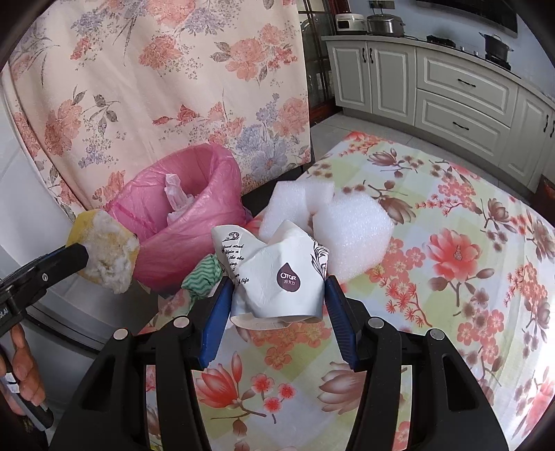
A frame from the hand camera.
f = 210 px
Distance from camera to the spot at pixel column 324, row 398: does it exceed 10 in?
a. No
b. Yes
a
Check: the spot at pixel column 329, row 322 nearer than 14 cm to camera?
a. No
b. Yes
a
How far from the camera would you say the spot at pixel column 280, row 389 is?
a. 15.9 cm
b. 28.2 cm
a
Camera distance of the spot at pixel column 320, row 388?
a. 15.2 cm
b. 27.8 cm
a
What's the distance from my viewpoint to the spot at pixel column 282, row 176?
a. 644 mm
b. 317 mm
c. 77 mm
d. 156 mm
a
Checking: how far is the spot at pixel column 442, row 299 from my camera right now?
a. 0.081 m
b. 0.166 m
b
